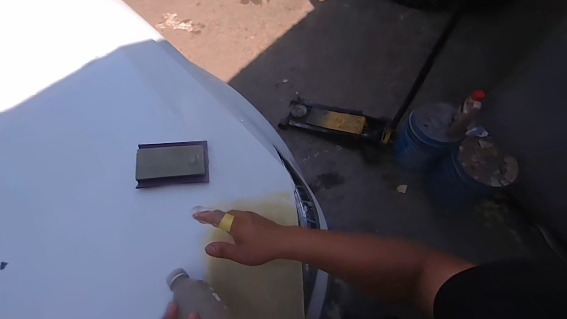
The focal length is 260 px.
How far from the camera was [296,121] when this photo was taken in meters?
1.706

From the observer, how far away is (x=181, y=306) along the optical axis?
378 mm

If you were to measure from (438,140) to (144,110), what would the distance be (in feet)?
4.124

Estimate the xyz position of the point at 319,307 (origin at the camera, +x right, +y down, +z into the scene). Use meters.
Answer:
(0.097, 0.398, 0.709)

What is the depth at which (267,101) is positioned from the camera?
1.813 meters

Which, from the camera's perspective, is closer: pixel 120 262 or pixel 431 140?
pixel 120 262

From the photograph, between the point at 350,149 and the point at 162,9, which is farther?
the point at 162,9

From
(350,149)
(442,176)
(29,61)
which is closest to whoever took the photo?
(29,61)

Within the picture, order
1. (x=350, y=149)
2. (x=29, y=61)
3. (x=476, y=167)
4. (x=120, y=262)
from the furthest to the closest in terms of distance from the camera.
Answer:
1. (x=350, y=149)
2. (x=476, y=167)
3. (x=29, y=61)
4. (x=120, y=262)

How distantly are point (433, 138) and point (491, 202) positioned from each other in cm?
69.4

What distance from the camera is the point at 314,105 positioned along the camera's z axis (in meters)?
1.712

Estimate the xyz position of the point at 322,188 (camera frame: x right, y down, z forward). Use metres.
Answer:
(0.230, 0.170, 1.566)

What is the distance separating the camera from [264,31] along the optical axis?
228.5 centimetres

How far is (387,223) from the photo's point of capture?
4.783 feet

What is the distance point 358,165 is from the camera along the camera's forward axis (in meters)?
1.607

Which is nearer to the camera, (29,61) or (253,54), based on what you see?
(29,61)

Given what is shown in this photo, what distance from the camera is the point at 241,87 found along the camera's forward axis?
1.819 meters

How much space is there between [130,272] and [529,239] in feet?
6.481

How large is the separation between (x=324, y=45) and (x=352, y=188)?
4.589 feet

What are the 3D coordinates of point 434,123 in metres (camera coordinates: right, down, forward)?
(0.812, -0.195, 1.415)

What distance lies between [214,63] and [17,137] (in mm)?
1694

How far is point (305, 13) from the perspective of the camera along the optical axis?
2.386 meters

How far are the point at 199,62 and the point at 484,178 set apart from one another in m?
1.995
